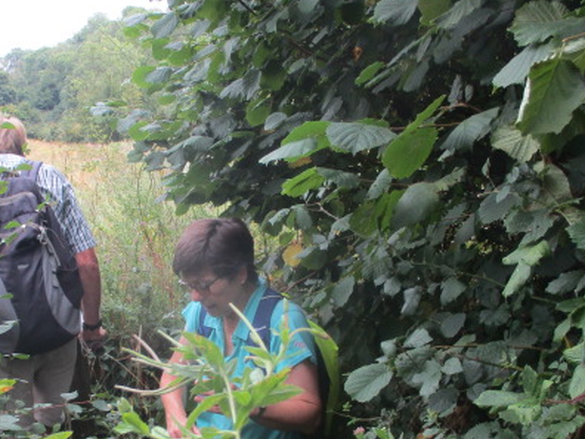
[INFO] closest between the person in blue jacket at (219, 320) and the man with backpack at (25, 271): the person in blue jacket
